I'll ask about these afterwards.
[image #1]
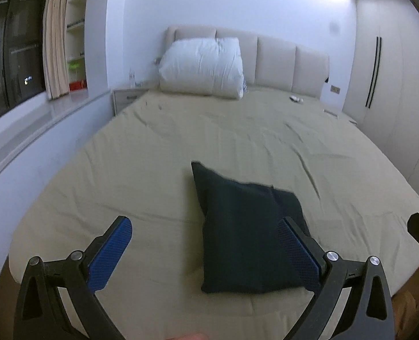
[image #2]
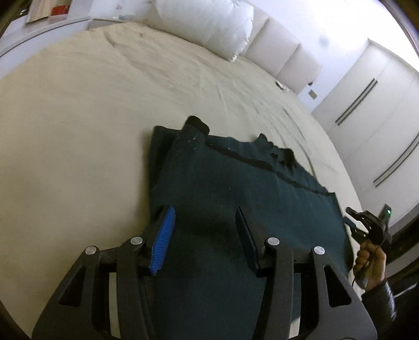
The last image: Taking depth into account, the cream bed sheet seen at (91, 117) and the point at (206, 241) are 6.7 inches apart.
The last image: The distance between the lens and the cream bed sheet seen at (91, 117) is 5.4 inches.
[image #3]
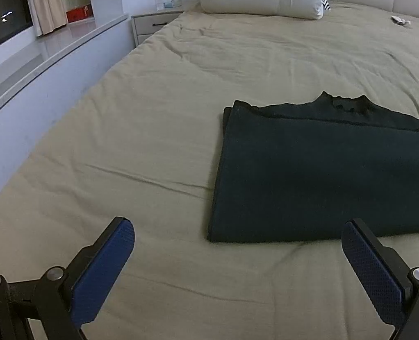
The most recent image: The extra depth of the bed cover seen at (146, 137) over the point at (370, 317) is 8.8 inches.
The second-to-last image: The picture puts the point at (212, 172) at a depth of 6.6 inches.
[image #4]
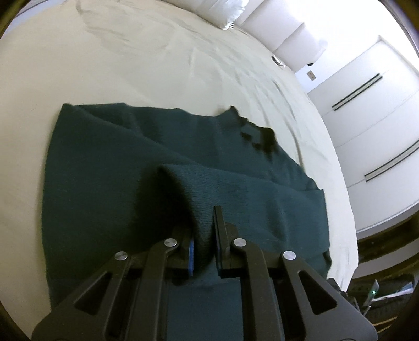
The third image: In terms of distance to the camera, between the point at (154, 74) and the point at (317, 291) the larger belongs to the point at (154, 74).
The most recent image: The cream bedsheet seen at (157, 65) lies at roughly 8.5 inches from the camera.
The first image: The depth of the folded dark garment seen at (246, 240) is 12.3 inches.
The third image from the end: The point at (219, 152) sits 7.6 inches from the camera.
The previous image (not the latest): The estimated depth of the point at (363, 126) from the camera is 14.5 inches.
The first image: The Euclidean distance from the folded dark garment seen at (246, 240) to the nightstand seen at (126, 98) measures 64.1 inches.
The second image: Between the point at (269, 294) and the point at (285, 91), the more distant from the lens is the point at (285, 91).
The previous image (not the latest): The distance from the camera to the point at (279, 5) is 35.5 inches.
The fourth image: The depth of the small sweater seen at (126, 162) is 4.7 inches.
